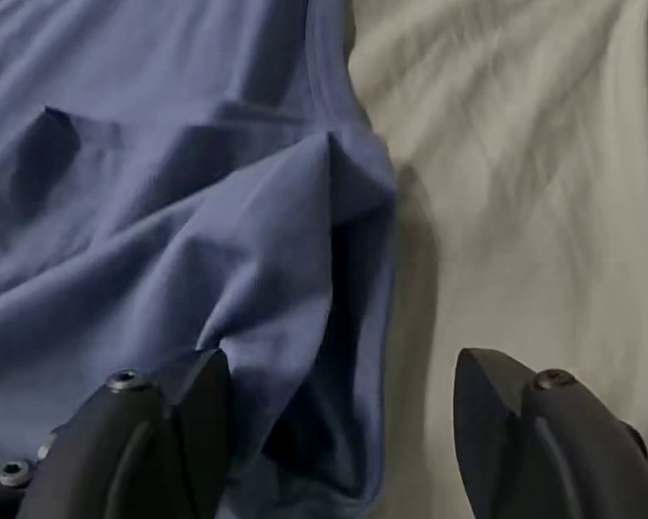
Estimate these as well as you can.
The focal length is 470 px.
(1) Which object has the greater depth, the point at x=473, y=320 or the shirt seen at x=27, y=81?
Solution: shirt seen at x=27, y=81
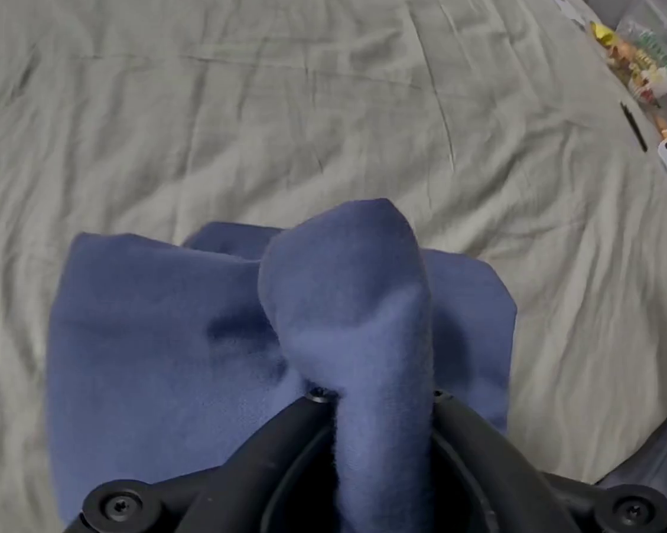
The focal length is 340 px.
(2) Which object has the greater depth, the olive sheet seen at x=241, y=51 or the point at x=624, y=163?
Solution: point at x=624, y=163
